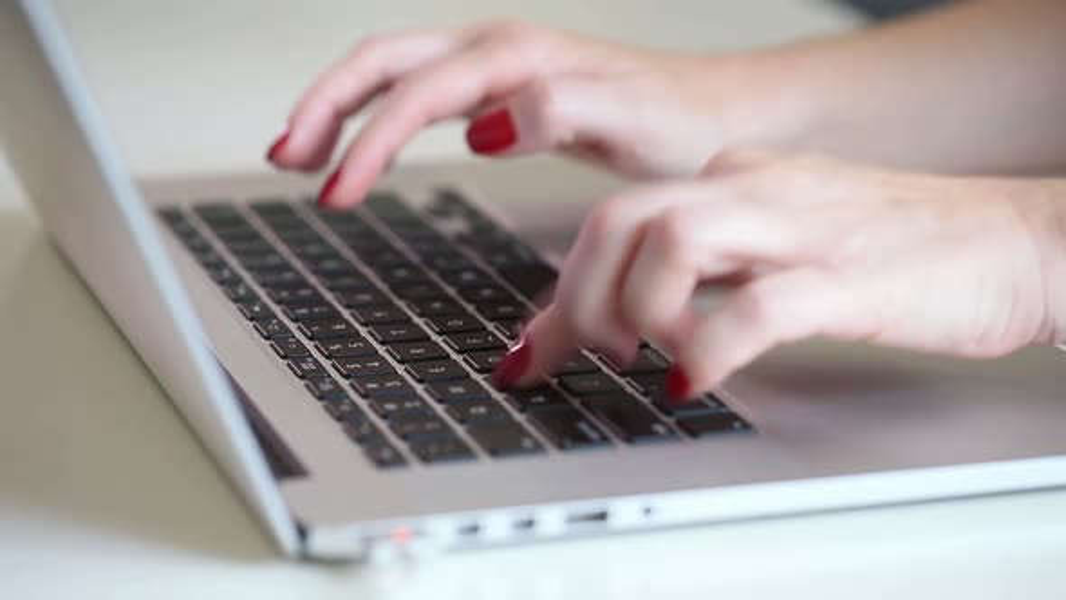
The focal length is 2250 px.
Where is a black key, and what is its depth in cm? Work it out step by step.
Pixel: (629, 418)
Edges: (584, 400), (674, 436)
Size in pixels = sqrt((674 - 584)^2 + (436 - 400)^2) = 97 px
True size ≈ 2.8 cm
Depth = focal length * true size / size in pixels = 2250 * 2.8 / 97 = 64.9 cm
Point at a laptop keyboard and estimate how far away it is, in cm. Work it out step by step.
Pixel: (425, 333)
Edges: (159, 214), (745, 431)
Size in pixels = sqrt((745 - 159)^2 + (431 - 214)^2) = 625 px
True size ≈ 19.6 cm
Depth = focal length * true size / size in pixels = 2250 * 19.6 / 625 = 70.6 cm
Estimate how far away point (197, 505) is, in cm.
60.3
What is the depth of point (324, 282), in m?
0.75
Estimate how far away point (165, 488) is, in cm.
61.0
